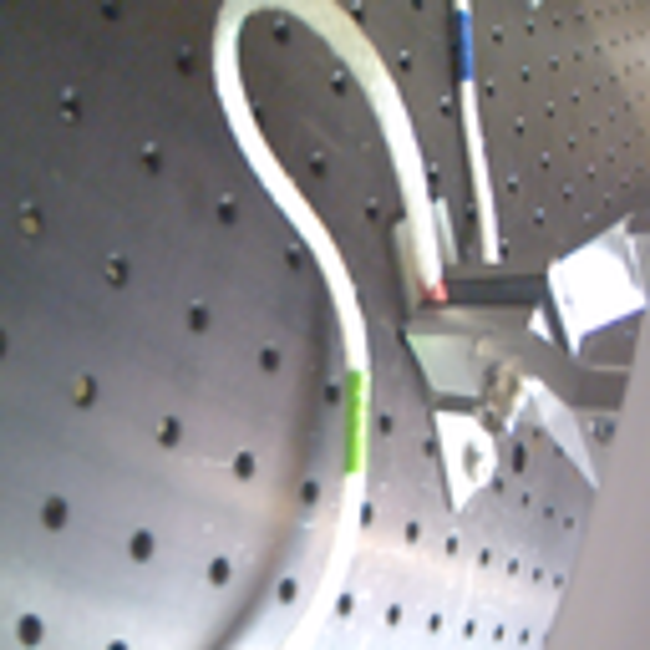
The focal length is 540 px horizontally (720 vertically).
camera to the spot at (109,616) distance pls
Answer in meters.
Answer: It's 0.128 m away.
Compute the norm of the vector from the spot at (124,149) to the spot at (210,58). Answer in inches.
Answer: I get 1.3 in.
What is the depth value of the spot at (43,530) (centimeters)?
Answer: I'd say 11.9 cm.
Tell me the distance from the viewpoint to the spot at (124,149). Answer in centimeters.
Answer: I'd estimate 13.3 cm.
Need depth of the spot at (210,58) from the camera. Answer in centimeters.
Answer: Somewhere near 14.8 cm.
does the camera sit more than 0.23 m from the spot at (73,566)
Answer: No.
